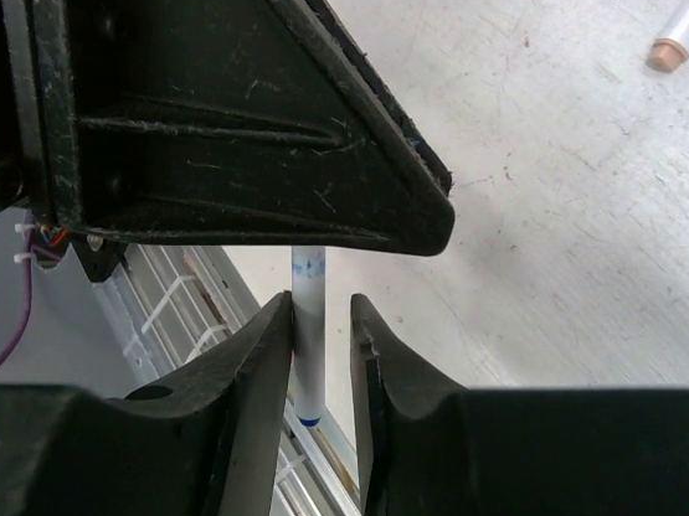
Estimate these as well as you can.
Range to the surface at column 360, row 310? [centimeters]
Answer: 12.9 centimeters
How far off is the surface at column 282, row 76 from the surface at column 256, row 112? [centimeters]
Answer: 0.9 centimeters
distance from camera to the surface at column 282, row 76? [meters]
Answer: 0.093 meters
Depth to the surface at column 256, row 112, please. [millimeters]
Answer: 97 millimeters
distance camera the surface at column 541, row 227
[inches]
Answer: 8.2 inches
